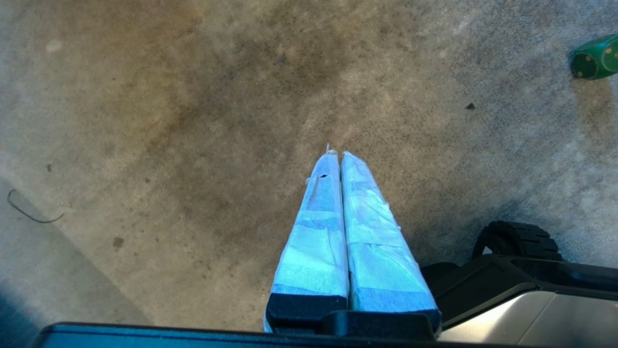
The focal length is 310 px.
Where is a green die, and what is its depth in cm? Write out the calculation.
Position in the image: (596, 63)
Opposite edges: (591, 41), (603, 78)
Span in pixels = sqrt((603 - 591)^2 + (78 - 41)^2) = 39 px
Real span: about 5.6 cm
Distance from the camera = focal length * real span / span in pixels = 310 * 5.6 / 39 = 44.5 cm
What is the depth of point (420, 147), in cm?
52.4
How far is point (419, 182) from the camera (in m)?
0.538
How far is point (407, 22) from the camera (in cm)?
47.9
